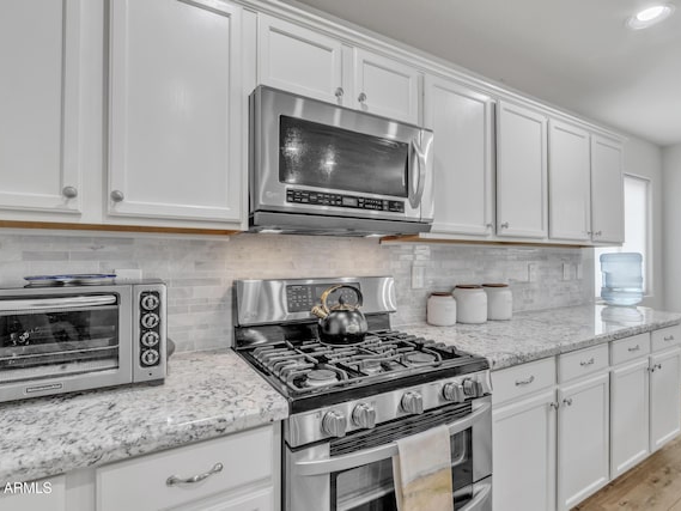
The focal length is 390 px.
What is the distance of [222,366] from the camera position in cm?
142

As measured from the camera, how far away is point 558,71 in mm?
2543

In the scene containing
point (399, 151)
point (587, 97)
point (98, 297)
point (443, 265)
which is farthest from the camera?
point (587, 97)

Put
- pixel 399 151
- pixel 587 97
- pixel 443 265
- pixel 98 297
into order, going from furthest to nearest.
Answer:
pixel 587 97 → pixel 443 265 → pixel 399 151 → pixel 98 297

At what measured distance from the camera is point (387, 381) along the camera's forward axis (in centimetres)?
124

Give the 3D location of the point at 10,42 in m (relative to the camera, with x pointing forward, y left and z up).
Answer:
(1.10, 0.90, 0.58)

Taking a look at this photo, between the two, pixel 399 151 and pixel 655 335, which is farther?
pixel 655 335

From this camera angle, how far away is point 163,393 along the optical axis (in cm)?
116

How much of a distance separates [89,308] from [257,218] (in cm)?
57

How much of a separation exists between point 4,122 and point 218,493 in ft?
3.73

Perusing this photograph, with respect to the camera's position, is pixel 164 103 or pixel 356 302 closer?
pixel 164 103

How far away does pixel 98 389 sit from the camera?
3.80 ft

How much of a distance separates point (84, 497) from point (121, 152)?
93 centimetres

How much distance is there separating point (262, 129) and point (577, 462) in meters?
2.12

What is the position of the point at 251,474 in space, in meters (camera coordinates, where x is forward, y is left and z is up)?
(1.05, 0.23, -0.58)

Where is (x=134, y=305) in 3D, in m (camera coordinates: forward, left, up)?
(1.15, 0.59, -0.15)

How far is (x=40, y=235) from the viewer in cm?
137

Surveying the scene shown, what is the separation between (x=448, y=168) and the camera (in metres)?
2.00

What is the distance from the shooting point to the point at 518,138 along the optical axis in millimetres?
2294

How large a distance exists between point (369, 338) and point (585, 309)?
83.6 inches

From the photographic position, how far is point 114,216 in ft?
4.07

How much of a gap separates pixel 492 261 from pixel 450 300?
641mm

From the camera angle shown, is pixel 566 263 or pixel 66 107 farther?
pixel 566 263
